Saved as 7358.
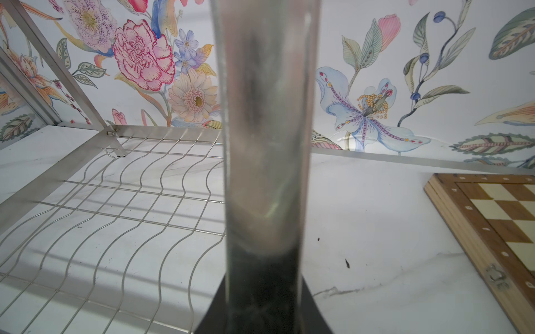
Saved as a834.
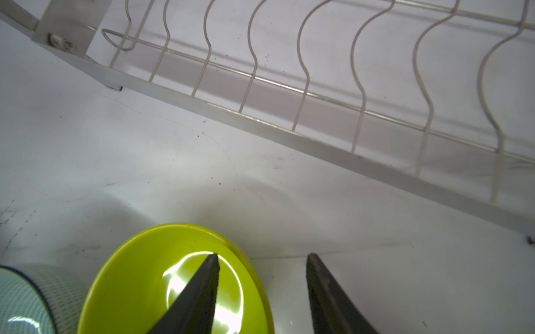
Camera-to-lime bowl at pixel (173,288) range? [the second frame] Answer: 148 mm
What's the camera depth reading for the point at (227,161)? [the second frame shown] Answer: 166 mm
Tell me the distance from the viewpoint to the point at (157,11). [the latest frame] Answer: 199 mm
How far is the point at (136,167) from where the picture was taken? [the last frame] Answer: 177 mm
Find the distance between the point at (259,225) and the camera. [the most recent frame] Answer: 155 mm
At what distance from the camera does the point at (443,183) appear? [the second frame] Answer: 142 mm
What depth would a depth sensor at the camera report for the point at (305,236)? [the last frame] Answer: 150 mm
